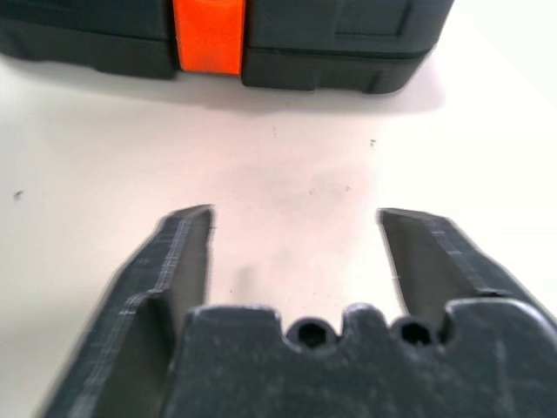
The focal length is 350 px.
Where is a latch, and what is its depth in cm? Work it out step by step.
Pixel: (207, 34)
Opposite edges: (177, 38), (242, 38)
Apparent size = 242 − 177 = 65 px
Physical size ≈ 2.9 cm
Depth = focal length × physical size ÷ apparent size = 350 × 2.9 ÷ 65 = 15.6 cm
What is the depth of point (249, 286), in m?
0.133
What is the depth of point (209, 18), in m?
0.146
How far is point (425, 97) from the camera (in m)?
0.208
